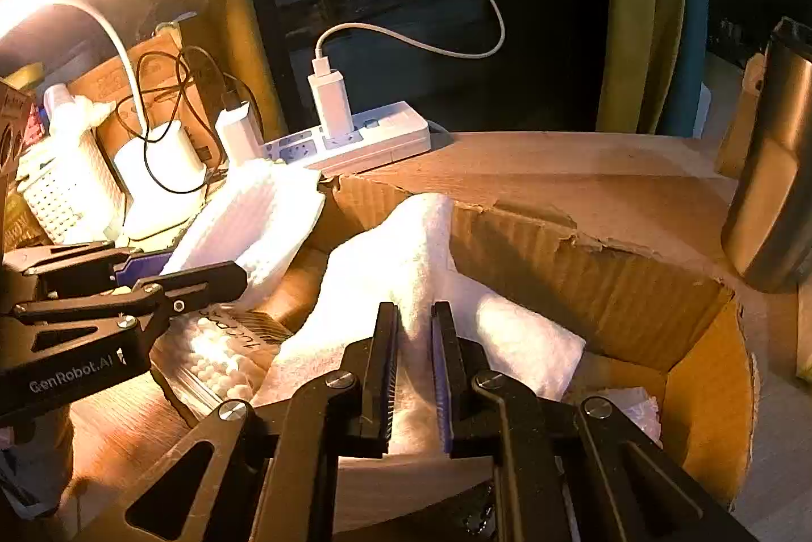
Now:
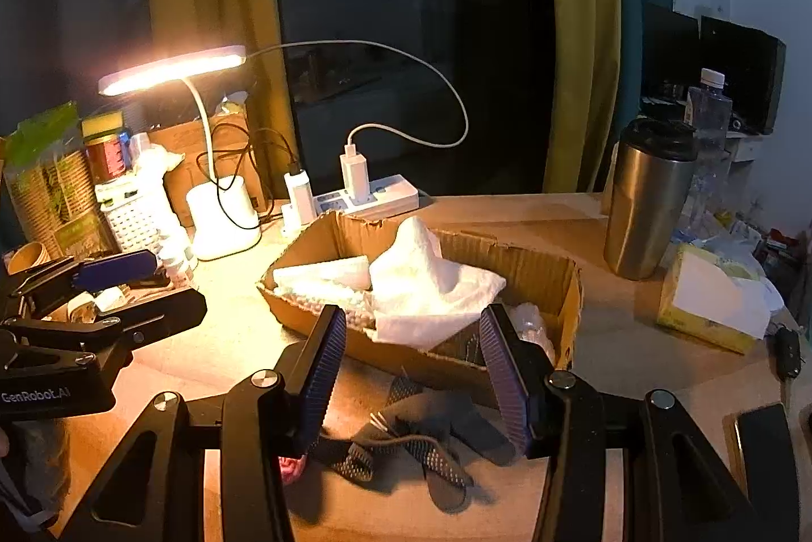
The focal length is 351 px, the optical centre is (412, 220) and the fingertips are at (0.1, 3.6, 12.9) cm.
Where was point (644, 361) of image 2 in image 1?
[775, 449]
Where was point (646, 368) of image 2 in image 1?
[777, 458]
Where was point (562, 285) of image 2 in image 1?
[695, 325]
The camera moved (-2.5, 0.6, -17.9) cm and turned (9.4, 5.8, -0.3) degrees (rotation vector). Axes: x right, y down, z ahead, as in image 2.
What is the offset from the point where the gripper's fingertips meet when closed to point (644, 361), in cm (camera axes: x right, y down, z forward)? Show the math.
Same point in image 1: (775, 449)
Lens distortion: too large to triangulate
Depth by eye ≈ 24.8 cm
Right of the camera ≈ 21.0 cm
Down from the camera ≈ 12.8 cm
From the fingertips = (right, down, depth) - fingertips = (21.0, 12.8, 24.8) - (0.1, 3.6, 12.9) = (20.9, 9.2, 11.9) cm
Between the fingers? no
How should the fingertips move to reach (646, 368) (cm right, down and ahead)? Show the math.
Same point in image 1: (777, 458)
Lens distortion: too large to triangulate
Depth by eye ≈ 24.0 cm
Right of the camera ≈ 20.9 cm
Down from the camera ≈ 13.2 cm
From the fingertips = (right, down, depth) - fingertips = (20.9, 13.2, 24.0) - (0.1, 3.6, 12.9) = (20.8, 9.6, 11.1) cm
Between the fingers? no
